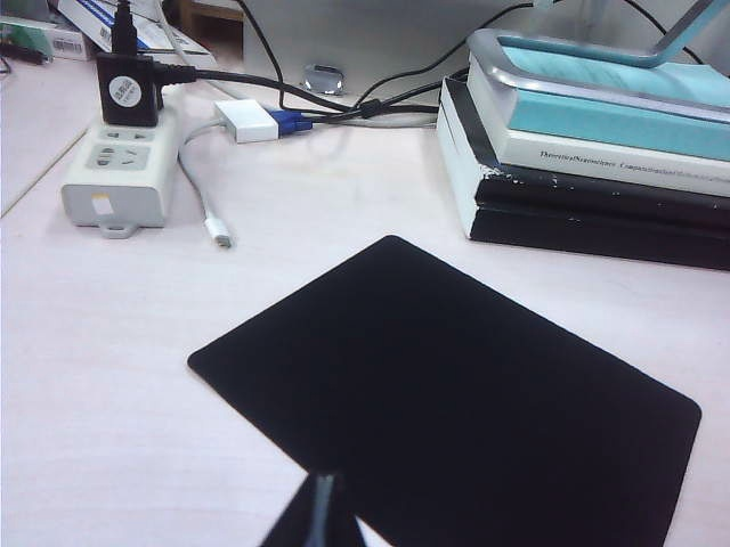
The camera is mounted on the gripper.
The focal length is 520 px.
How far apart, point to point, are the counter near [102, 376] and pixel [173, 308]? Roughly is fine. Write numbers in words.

Five centimetres.

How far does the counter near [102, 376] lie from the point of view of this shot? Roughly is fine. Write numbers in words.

Twenty-five centimetres.

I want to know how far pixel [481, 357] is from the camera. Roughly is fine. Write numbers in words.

Twenty-nine centimetres.

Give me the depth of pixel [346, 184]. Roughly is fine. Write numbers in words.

Forty-three centimetres.

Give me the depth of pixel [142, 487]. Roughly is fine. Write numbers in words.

Twenty-one centimetres.

